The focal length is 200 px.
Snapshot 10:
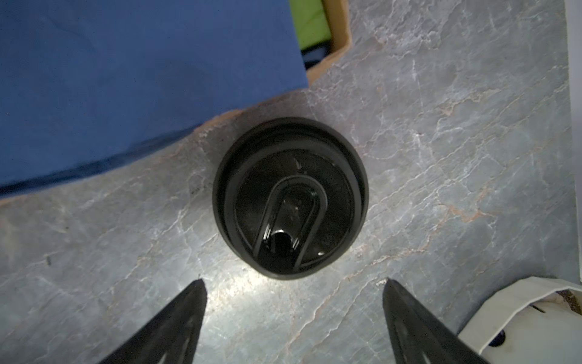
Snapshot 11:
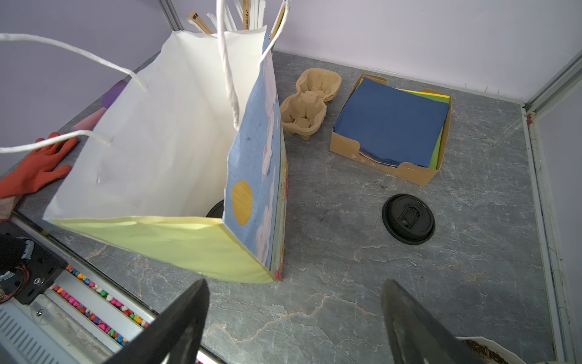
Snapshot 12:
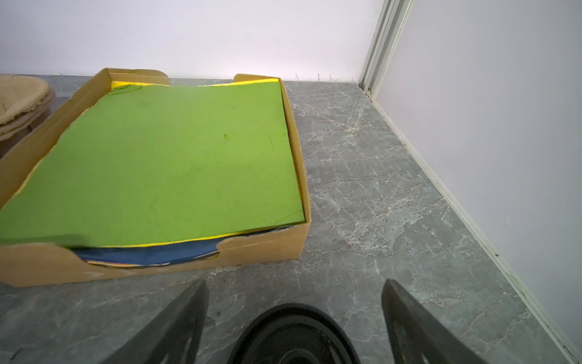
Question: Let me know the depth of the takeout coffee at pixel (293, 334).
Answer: About 13.1 cm.

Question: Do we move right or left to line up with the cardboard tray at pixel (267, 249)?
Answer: Left.

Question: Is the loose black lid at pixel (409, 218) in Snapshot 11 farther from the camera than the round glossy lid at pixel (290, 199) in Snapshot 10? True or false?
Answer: True.

